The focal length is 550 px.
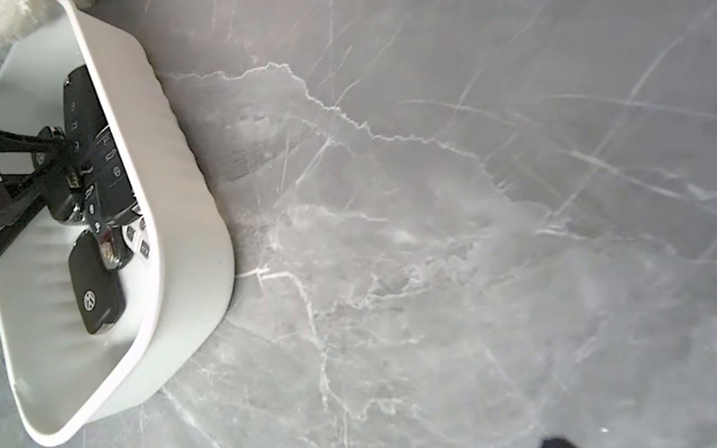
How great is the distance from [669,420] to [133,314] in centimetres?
27.1

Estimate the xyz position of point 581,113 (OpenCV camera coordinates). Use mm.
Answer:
(76, -38, 214)

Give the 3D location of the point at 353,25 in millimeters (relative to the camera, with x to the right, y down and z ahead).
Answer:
(-3, -91, 265)

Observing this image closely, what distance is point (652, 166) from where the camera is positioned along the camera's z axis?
20.3 centimetres

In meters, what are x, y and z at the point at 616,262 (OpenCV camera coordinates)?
(0.082, 0.010, 0.208)

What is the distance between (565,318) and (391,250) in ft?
0.23

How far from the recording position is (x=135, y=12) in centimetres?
36.2

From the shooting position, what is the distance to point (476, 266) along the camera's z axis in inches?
9.11

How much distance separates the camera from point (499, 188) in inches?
8.97

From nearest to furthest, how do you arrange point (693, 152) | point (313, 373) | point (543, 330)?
point (693, 152) < point (543, 330) < point (313, 373)

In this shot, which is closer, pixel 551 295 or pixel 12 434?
pixel 551 295

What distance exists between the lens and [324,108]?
0.27 meters

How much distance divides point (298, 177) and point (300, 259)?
0.04 metres

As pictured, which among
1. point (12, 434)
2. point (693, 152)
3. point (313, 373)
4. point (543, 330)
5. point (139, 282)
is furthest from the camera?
point (12, 434)

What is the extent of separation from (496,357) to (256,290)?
120 mm

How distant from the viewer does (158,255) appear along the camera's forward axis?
9.23 inches

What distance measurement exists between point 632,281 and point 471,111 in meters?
0.08

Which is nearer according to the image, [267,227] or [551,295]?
[551,295]

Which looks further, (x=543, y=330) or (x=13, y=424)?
(x=13, y=424)

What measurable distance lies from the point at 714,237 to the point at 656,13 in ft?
0.23

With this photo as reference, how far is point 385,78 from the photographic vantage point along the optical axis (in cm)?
25.5

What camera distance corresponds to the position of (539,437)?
0.22 metres

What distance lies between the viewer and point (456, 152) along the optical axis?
0.776ft
